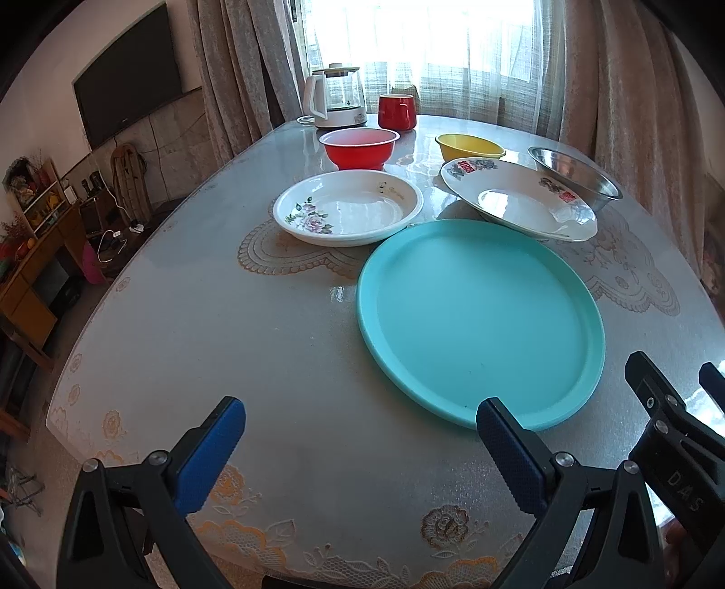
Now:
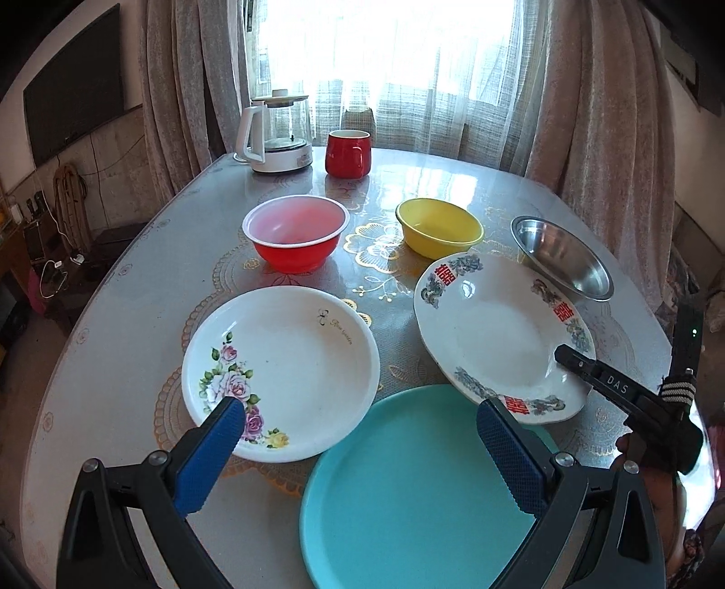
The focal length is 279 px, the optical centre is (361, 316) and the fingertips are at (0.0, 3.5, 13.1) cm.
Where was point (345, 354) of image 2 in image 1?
[399, 204]
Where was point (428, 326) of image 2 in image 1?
[455, 188]
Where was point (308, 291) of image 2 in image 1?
[371, 171]
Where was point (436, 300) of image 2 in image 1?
[459, 176]
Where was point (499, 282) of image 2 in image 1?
[511, 177]
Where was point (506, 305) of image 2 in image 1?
[519, 192]
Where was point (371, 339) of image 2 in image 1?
[417, 189]
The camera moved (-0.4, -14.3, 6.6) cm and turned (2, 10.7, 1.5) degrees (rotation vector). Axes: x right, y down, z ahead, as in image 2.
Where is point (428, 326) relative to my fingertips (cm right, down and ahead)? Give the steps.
In image 1: (455, 188)
Lens distortion: too large to triangulate
Depth ≈ 22.7 cm
Right of the camera ≈ 5.6 cm
Down from the camera ≈ 0.9 cm
Offset = (right, down, depth) - fingertips = (5.6, 0.9, 22.7) - (0.0, 3.5, 13.1) = (5.6, -2.6, 9.6) cm
Between the fingers? no
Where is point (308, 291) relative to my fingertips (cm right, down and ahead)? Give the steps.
In image 1: (371, 171)
Lens distortion: too large to triangulate
Depth ≈ 24.5 cm
Right of the camera = (x - centre x) × depth / focal length = (308 - 361) × 24.5 / 279 = -4.7 cm
Down from the camera = (y - centre y) × depth / focal length = (291 - 316) × 24.5 / 279 = -2.2 cm
Offset = (right, down, depth) - fingertips = (-4.7, -2.2, 24.5) - (0.0, 3.5, 13.1) = (-4.7, -5.7, 11.4) cm
Between the fingers? no
